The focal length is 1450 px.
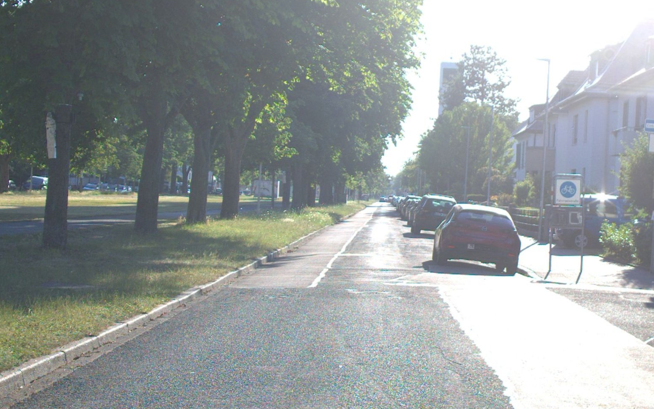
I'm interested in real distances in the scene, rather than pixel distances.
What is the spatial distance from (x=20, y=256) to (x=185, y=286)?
4122mm

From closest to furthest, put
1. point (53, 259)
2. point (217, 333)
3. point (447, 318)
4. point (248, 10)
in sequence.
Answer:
point (217, 333) < point (447, 318) < point (53, 259) < point (248, 10)

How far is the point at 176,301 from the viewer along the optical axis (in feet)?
64.4

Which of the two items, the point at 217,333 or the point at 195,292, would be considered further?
the point at 195,292

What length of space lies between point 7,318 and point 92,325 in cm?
92

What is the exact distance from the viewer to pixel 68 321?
15.0m

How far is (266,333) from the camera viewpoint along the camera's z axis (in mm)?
16195

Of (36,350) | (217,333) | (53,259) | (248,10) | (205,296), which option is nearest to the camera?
(36,350)

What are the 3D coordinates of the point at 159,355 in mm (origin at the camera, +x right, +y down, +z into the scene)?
(-1617, 1444, 13978)

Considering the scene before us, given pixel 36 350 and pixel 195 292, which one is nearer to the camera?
pixel 36 350

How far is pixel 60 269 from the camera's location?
2357 cm

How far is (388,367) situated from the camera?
13.1 m

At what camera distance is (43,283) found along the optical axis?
20.6m

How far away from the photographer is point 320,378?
12.3 metres

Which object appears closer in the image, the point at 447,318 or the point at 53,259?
the point at 447,318

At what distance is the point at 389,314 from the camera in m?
18.8

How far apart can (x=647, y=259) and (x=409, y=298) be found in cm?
1793

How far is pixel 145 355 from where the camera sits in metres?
14.1

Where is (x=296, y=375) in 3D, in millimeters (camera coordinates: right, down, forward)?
(-261, 1476, 12603)

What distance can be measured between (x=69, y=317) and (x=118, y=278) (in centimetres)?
723

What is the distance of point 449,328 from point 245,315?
10.4ft

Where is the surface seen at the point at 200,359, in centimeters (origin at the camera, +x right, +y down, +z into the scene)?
(-120, 145, 1366)

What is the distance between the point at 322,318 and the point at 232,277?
24.8 ft
